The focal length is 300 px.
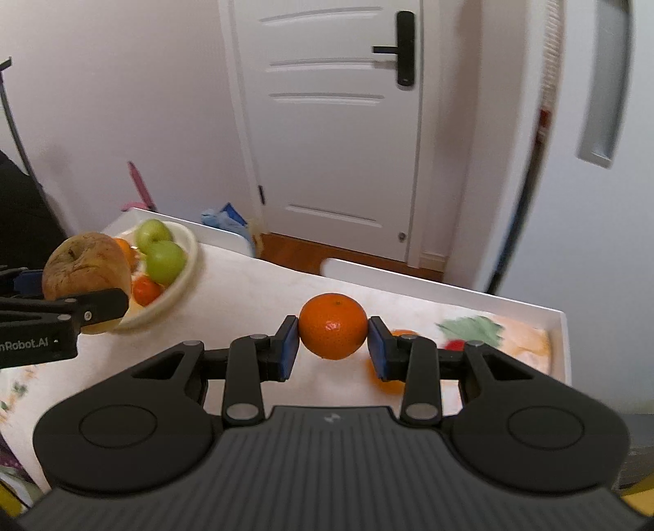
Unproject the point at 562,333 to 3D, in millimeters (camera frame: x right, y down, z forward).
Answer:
(231, 83, 233)

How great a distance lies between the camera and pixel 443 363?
0.088 metres

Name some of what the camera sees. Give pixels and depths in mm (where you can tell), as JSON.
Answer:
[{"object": "mandarin", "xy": [333, 326], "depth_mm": 133}, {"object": "apple", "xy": [86, 265], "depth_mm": 143}, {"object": "red fruit", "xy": [453, 345]}]

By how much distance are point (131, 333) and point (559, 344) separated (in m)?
0.481

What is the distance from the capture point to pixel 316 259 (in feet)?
5.064

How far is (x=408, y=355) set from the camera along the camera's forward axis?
0.098 metres

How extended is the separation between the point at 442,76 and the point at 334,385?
1.017 m

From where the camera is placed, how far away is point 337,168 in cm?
128.6

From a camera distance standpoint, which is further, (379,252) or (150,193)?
(379,252)

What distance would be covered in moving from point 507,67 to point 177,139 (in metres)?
1.133

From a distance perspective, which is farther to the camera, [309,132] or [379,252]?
[379,252]

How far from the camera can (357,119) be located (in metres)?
1.109

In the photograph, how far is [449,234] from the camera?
1273 millimetres

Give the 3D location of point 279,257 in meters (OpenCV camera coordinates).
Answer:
(-0.266, 0.031, 1.577)

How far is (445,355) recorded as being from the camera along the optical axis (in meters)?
0.090

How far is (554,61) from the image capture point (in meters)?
0.183

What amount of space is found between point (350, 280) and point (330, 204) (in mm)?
1111

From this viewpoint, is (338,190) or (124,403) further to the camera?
(338,190)
